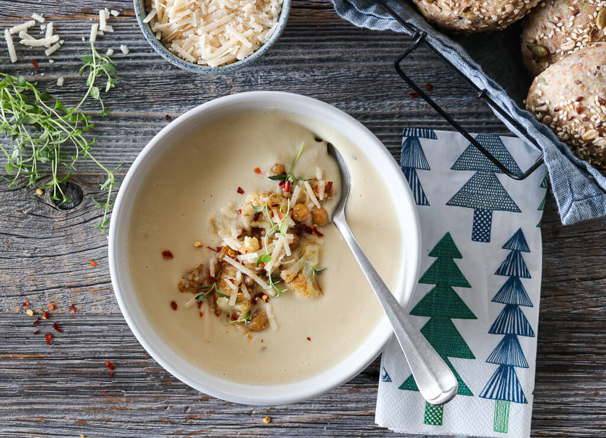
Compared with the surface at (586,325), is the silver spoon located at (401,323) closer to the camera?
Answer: Yes
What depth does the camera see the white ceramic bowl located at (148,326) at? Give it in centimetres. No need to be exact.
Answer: About 43 cm
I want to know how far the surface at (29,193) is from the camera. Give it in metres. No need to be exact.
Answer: About 0.49 m
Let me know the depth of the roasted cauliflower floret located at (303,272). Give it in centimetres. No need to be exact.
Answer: About 43 cm
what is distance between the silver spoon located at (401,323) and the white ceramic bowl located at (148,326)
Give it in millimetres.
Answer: About 146 mm
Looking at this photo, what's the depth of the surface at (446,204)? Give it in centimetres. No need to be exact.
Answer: About 46 cm
